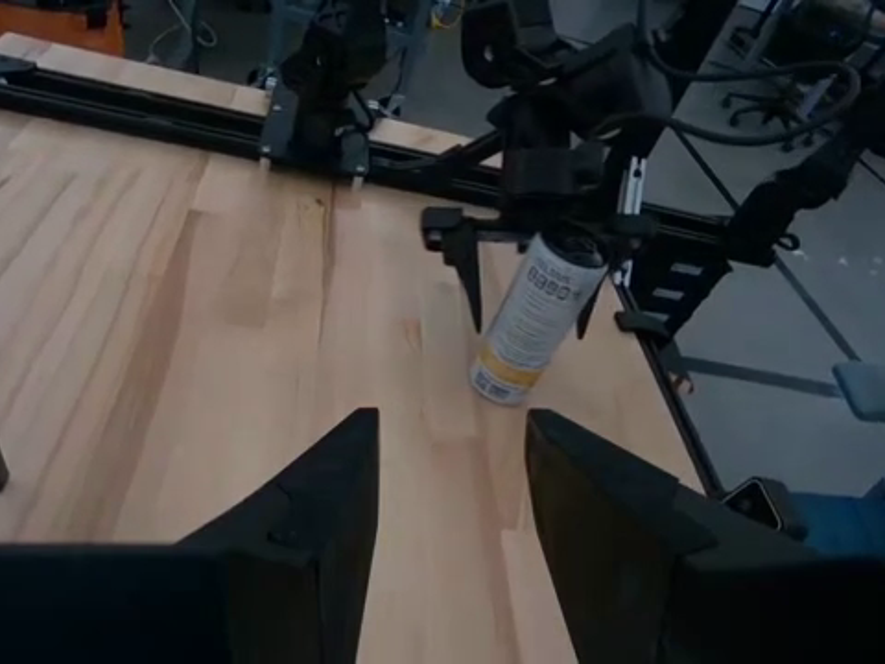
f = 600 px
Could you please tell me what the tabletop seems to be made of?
Wood
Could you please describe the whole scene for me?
A black robot gripper holds a tilted, mostly white can over a light wooden table, while the dark jaws of another gripper reach in from the bottom of the view. Black rails run along the table's edges, and cables, a grey floor and some furniture can be seen beyond it.
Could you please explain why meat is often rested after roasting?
Resting lets the juices settle back through the meat, so less is lost when it is carved.
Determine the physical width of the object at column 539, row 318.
~5.6 centimeters
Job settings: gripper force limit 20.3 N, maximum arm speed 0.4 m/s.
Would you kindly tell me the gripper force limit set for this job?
20.3 N
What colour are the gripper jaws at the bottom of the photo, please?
Black
